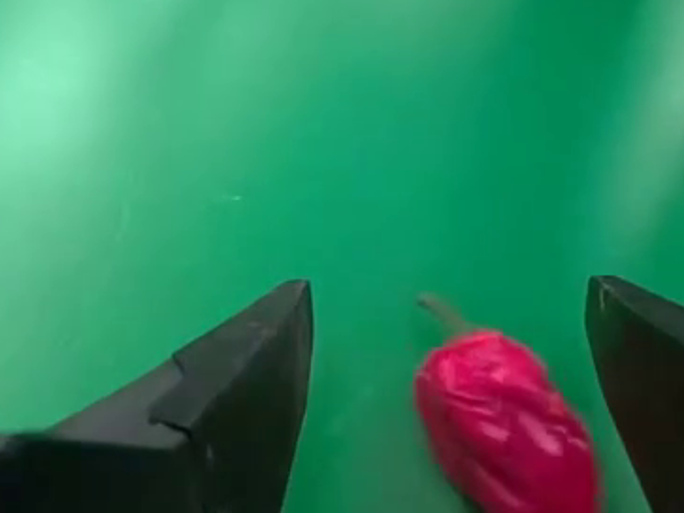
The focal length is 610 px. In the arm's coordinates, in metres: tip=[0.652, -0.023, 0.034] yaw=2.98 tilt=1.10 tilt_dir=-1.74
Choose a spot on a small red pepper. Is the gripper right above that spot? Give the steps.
Small red pepper: pixel (505, 432)
Where the gripper would land: (430, 358)
Gap right in the picture ≈ 0.013 m
Gap up in the picture ≈ -0.016 m
Picture right, in the arm's axes = (cos(yaw), sin(yaw)) = (cos(2.98), sin(2.98)) = (-0.987, 0.161)
Picture up, in the arm's axes = (-sin(yaw), cos(yaw)) = (-0.161, -0.987)
Move = gap right × picture right + gap up × picture up = 0.013 × (-0.987, 0.161) + (-0.016) × (-0.161, -0.987) = (-0.010, 0.018) m
Target = tip + move = (0.652, -0.023) + (-0.010, 0.018) = (0.642, -0.005) m
Distance to move = √((-0.010)² + 0.018²) = 0.021 m
Lined up (within 0.02 m)? 0.021 ≥ 0.02, so no
